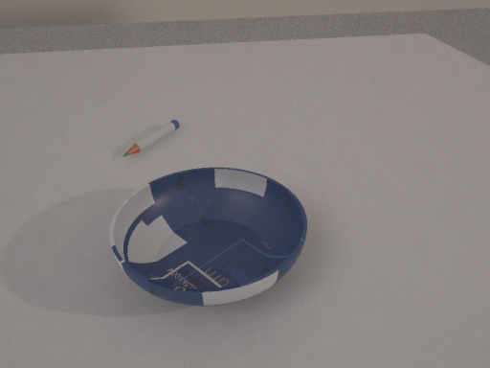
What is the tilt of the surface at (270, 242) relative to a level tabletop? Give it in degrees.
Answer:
Approximately 32 deg
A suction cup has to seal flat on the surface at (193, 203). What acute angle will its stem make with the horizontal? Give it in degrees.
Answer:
Approximately 49 deg
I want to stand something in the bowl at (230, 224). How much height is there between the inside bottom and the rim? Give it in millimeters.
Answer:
Approximately 36 mm
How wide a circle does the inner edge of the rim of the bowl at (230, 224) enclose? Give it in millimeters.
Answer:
Approximately 138 mm
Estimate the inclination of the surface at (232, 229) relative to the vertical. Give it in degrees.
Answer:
Approximately 90 deg
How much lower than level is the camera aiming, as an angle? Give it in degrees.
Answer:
Approximately 34 deg
